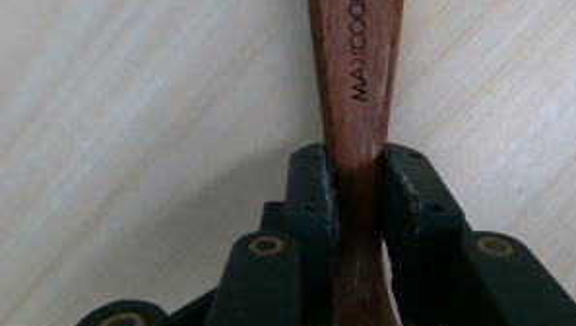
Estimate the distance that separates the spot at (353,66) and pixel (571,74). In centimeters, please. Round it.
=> About 7 cm
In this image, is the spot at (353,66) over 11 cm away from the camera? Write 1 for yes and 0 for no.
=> 0
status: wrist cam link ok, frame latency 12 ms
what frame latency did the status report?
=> The reported frame latency is 12 ms.
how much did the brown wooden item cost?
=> I can't tell its price from the photo.
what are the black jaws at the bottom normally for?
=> They're normally used to grip and hold objects.
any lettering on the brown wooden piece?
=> Yes, there are dark capital letters marked on it.
